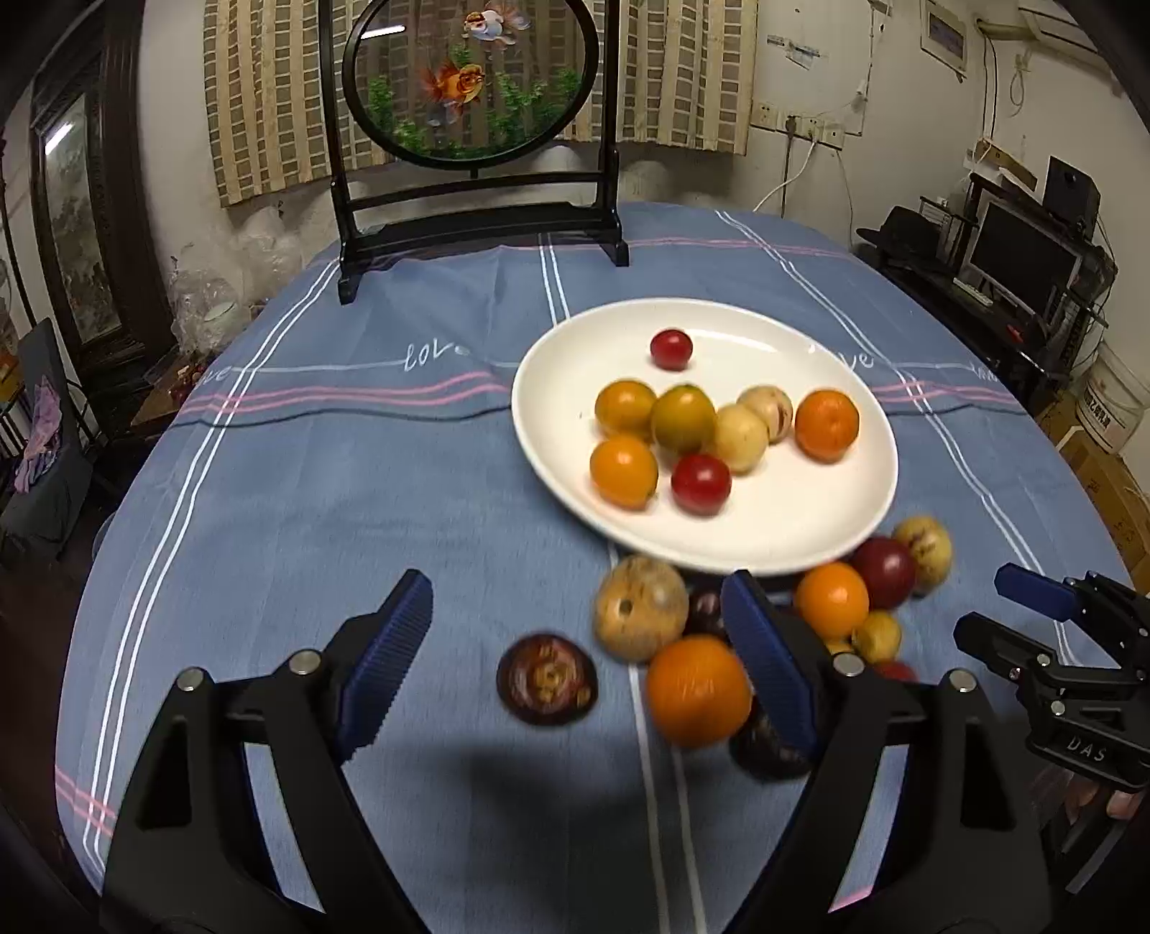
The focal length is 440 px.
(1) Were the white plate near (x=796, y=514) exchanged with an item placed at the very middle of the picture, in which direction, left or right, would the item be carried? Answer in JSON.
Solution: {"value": "right"}
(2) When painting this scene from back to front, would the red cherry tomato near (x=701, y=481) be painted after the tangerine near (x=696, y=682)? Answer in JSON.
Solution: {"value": "no"}
